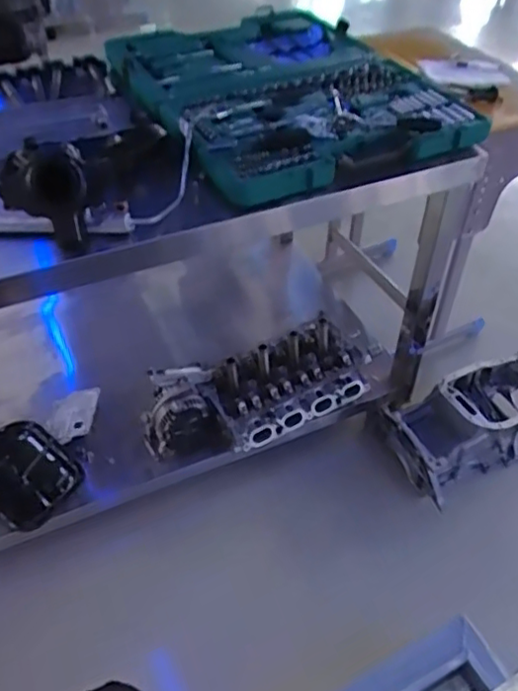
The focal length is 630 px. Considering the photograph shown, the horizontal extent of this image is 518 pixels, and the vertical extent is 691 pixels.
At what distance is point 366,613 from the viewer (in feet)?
5.76

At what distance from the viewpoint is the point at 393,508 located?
1.71 m

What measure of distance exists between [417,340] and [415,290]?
12.2cm

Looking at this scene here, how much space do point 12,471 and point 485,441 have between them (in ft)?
3.68

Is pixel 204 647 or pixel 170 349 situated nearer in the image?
pixel 204 647

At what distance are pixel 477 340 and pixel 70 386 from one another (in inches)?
46.16

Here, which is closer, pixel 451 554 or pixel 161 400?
pixel 161 400

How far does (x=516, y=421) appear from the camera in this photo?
1.53 meters

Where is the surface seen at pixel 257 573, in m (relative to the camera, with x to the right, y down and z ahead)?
(-0.004, 0.623, 1.740)

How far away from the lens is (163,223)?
104.8 cm

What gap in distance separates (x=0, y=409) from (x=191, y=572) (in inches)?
25.86

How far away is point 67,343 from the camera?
1807 millimetres

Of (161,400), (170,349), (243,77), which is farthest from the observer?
(170,349)

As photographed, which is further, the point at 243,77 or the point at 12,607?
the point at 12,607

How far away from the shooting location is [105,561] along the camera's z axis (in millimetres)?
1631

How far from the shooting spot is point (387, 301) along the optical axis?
2.05 m

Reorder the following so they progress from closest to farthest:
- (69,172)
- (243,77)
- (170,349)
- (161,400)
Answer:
(69,172)
(243,77)
(161,400)
(170,349)

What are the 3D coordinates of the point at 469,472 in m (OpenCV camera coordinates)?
(0.522, 0.314, 1.579)

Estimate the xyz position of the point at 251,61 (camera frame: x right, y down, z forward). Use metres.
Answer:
(-0.016, -0.614, 1.358)

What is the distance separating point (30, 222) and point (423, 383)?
4.067 ft

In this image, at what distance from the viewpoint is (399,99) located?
4.014ft

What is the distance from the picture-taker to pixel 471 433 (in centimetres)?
150.2

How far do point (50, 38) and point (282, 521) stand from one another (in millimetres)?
2019
